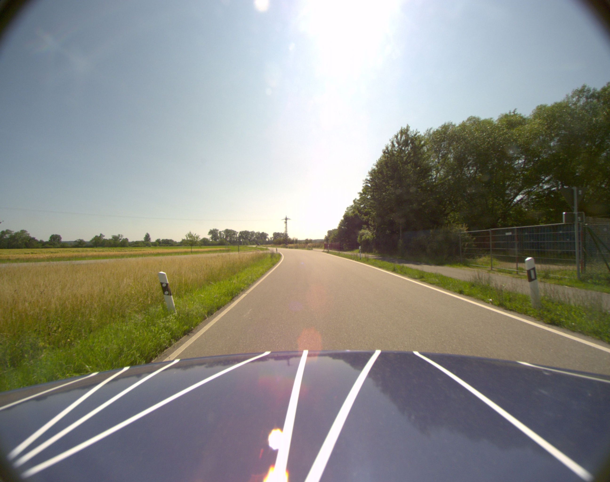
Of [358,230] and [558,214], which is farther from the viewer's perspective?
[358,230]

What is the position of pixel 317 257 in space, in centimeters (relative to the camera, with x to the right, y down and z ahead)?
(116, 148, 2224)

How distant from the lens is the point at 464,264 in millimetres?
11999

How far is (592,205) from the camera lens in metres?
22.2

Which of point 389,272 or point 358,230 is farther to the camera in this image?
point 358,230

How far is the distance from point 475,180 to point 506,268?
15264mm

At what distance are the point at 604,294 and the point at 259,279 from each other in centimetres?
1076

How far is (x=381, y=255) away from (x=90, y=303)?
19.7 metres

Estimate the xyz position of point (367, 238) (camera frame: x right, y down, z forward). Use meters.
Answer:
(7.21, -0.63, 25.34)

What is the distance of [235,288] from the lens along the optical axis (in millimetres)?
6743

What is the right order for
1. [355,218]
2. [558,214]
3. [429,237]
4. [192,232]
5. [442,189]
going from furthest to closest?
[192,232] > [355,218] > [558,214] > [442,189] > [429,237]

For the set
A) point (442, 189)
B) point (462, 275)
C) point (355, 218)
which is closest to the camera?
point (462, 275)

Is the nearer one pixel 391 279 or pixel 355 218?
pixel 391 279

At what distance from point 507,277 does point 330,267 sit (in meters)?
8.28

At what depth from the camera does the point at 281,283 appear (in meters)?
8.87

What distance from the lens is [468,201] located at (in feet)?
65.6

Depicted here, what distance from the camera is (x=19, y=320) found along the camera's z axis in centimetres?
386

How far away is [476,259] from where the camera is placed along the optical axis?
1274 cm

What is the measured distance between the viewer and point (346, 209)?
39.0 m

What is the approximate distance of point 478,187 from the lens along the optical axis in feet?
63.3

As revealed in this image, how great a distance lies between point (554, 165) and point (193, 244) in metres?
49.9

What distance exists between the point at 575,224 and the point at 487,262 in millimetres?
6417

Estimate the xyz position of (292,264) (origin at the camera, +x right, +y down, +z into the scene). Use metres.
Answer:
(-1.06, 1.61, 16.28)
